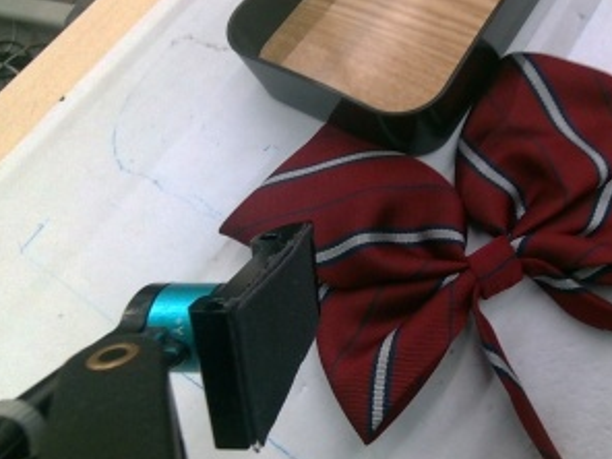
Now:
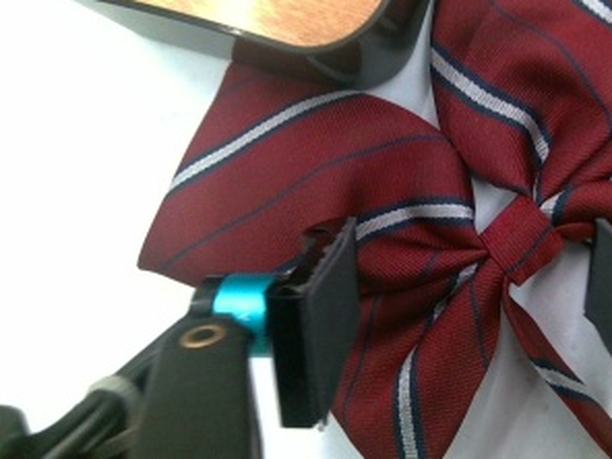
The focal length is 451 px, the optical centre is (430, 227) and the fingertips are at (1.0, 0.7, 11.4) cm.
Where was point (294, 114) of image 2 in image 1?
[358, 158]
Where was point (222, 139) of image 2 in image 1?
[305, 163]
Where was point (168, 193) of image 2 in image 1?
[256, 188]
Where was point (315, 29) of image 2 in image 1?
[387, 104]
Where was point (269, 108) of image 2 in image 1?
[343, 152]
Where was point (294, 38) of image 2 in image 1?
[373, 105]
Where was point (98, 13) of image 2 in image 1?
[255, 76]
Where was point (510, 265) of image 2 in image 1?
[482, 276]
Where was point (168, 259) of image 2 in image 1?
[240, 229]
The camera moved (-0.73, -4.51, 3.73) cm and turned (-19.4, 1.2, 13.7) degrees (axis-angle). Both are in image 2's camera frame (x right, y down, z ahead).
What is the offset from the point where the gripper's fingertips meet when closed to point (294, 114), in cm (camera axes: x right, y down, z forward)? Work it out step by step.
Match in image 1: (358, 158)
Lens distortion: small
With the camera's turn undone = (358, 158) rotated by (19.4, -1.2, -13.7) degrees = (304, 11)
Shift in y = 11 - 114 = -103 px
Pixels from centre = 11 - 227 = -216 px
Depth = (focal length * move down - pixels from centre * move ahead) / shift = (451 * (-4.51) - (-216) * 3.73) / (-103) = (-2034.01 - (-805.68)) / (-103) = -1228.33 / (-103) = 11.9 cm
Right of the camera = (x - centre x) * depth / focal length = (294 - 430) * 11.9 / 451 = -3.6 cm
Down from the camera = (y - centre y) * depth / focal length = (114 - 227) * 11.9 / 451 = -3.0 cm
Offset = (right, down, depth) - fingertips = (-3.6, -3.0, 11.9) - (1.0, 0.7, 11.4) = (-4.6, -3.7, 0.5) cm
Is that point where the fingertips would close? no
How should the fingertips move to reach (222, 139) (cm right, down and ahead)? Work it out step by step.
Match in image 1: (305, 163)
Lens distortion: small
With the camera's turn undone = (305, 163) rotated by (19.4, -1.2, -13.7) degrees = (249, 31)
Shift in y = 31 - 139 = -108 px
Pixels from centre = 31 - 227 = -196 px
Depth = (focal length * move down - pixels from centre * move ahead) / shift = (451 * (-4.51) - (-196) * 3.73) / (-108) = (-2034.01 - (-731.08)) / (-108) = -1302.93 / (-108) = 12.1 cm
Right of the camera = (x - centre x) * depth / focal length = (222 - 430) * 12.1 / 451 = -5.6 cm
Down from the camera = (y - centre y) * depth / focal length = (139 - 227) * 12.1 / 451 = -2.4 cm
Offset = (right, down, depth) - fingertips = (-5.6, -2.4, 12.1) - (1.0, 0.7, 11.4) = (-6.6, -3.1, 0.7) cm
Is that point where the fingertips would close? no
